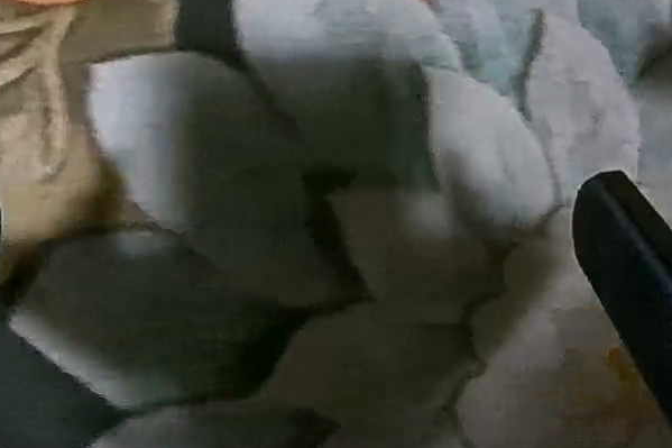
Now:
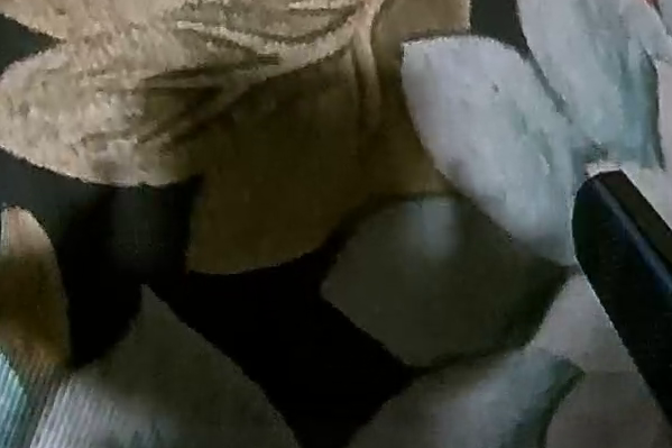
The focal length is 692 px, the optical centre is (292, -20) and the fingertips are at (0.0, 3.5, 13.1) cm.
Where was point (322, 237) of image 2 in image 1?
[9, 270]
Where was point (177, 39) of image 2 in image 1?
out of view
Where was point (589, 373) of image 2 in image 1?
[342, 424]
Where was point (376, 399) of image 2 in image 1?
[85, 435]
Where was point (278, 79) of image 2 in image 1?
out of view
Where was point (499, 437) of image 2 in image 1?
out of view
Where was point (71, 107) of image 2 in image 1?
out of view
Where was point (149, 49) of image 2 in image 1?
out of view
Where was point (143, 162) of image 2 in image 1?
out of view
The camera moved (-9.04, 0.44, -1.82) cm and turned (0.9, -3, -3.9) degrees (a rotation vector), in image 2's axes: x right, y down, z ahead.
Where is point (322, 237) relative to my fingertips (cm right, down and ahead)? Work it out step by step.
In image 1: (9, 270)
Lens distortion: too large to triangulate
Depth: about 20.5 cm
Right of the camera: about 0.9 cm
Down from the camera: about 8.0 cm
Offset = (right, down, depth) - fingertips = (0.9, 8.0, 20.5) - (0.0, 3.5, 13.1) = (0.9, 4.5, 7.4) cm
If I closed now, would that point be between the fingertips? no
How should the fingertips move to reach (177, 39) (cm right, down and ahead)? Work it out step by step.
In image 1: out of view, so can't triangulate
Depth: about 21.5 cm
Right of the camera = (x - centre x) * depth / focal length = (177 - 292) * 21.5 / 692 = -3.6 cm
Down from the camera = (y - centre y) * depth / focal length = (39 - (-20)) * 21.5 / 692 = 1.8 cm
Offset = (right, down, depth) - fingertips = (-3.6, 1.8, 21.5) - (0.0, 3.5, 13.1) = (-3.6, -1.7, 8.4) cm
If I closed now, would that point be between the fingertips? no
